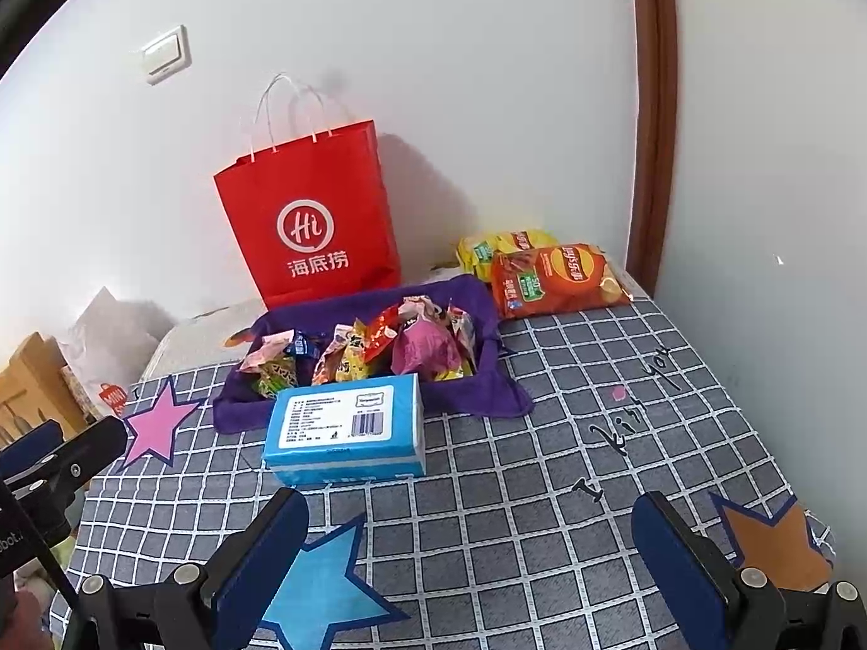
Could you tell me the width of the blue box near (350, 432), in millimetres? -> Somewhere near 96 mm.
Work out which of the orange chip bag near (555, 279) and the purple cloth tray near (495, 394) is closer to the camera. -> The purple cloth tray, by the look of it.
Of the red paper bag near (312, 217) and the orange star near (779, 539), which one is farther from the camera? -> The red paper bag is further away.
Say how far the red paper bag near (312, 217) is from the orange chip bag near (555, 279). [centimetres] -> Around 34.7 cm.
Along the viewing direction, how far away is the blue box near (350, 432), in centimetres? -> It's roughly 33.8 cm from the lens.
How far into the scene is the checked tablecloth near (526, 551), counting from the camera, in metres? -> Approximately 0.298 m.
